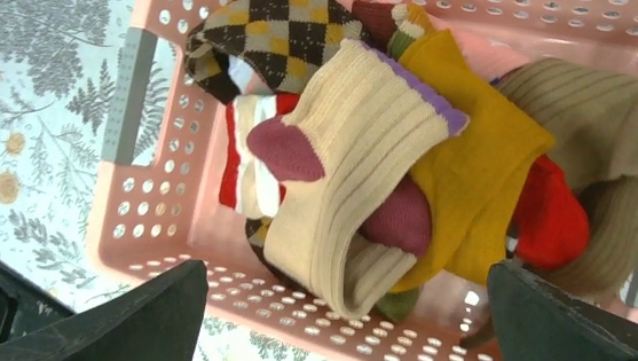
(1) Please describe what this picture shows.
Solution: The picture shows a perforated pink basket containing an assortment of colourful socks, resting on a surface with a botanical print.
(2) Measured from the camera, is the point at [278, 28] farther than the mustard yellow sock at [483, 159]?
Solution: yes
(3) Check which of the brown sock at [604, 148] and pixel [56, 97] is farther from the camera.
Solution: pixel [56, 97]
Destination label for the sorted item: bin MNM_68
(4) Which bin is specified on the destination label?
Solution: The destination label specifies bin MNM_68.
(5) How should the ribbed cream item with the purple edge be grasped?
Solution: Pinch a raised fold gently.
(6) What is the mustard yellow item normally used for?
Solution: It is a sock, which is normally worn on the foot for warmth and comfort.
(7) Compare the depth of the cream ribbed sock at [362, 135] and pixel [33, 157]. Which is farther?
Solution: pixel [33, 157]
